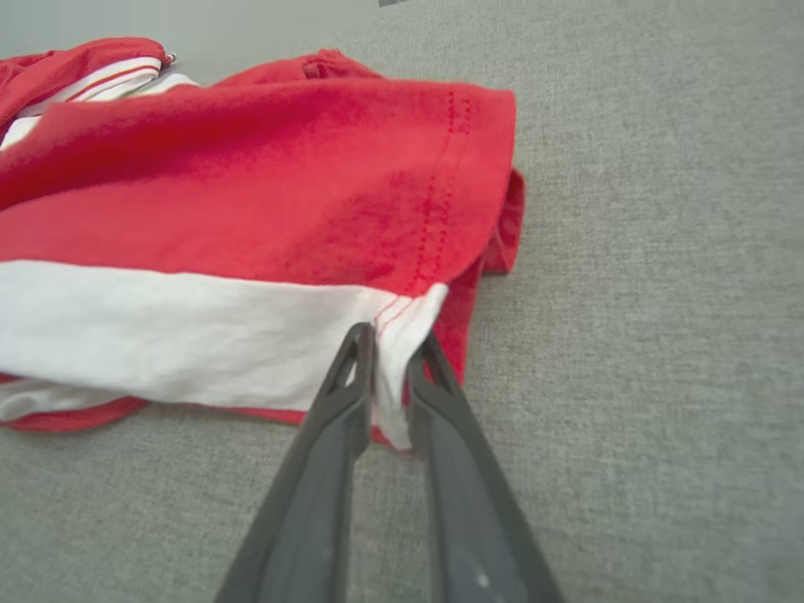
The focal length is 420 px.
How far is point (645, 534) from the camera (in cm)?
8.5
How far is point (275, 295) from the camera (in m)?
0.107
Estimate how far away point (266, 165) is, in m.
0.128
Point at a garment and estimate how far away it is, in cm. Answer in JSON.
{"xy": [152, 262], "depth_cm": 11.5}
